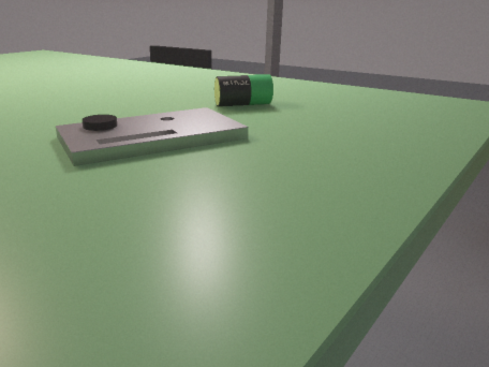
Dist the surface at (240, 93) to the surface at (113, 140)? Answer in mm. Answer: 181 millimetres
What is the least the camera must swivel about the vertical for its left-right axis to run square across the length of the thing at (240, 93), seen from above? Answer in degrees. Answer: 74°
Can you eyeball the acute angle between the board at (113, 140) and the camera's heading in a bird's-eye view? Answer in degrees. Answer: 59°
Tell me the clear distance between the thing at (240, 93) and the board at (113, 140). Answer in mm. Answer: 38 millimetres
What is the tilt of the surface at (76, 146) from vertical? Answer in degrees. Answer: 89°
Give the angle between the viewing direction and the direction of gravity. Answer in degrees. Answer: 67°
